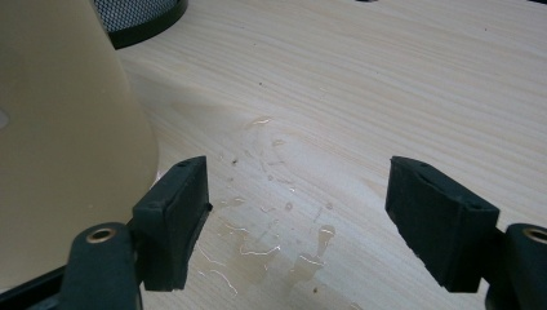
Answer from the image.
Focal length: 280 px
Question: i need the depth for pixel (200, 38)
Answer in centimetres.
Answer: approx. 28.6 cm

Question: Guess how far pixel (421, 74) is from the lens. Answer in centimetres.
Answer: approx. 24.9 cm

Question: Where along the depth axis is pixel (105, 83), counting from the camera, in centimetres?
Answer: approx. 12.7 cm

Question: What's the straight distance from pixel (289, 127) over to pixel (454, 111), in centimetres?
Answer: approx. 13.2 cm

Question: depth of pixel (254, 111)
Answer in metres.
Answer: approx. 0.220 m

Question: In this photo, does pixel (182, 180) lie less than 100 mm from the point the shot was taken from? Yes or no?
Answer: yes

